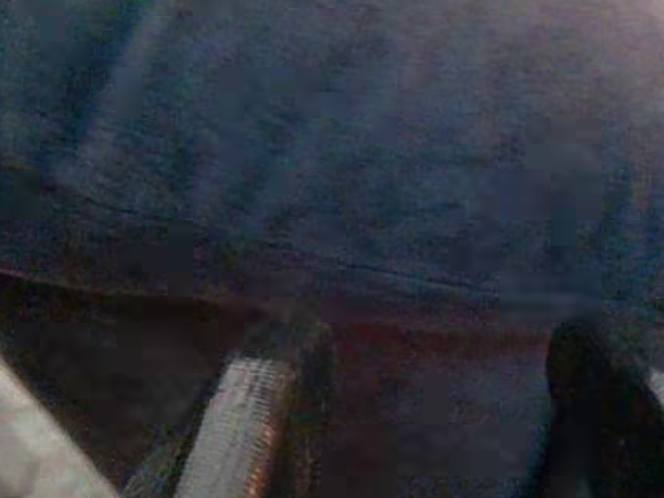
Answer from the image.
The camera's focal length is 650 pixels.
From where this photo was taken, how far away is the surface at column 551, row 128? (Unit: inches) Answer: I'd say 6 inches.
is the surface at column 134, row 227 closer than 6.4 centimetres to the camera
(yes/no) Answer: no
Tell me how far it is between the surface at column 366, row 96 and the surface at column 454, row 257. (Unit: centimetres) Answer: Straight line: 4 centimetres.
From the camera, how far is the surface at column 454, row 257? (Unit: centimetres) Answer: That's 16 centimetres.
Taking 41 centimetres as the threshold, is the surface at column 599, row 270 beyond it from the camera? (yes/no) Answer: no
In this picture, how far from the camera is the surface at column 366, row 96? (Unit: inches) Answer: Somewhere near 5 inches.
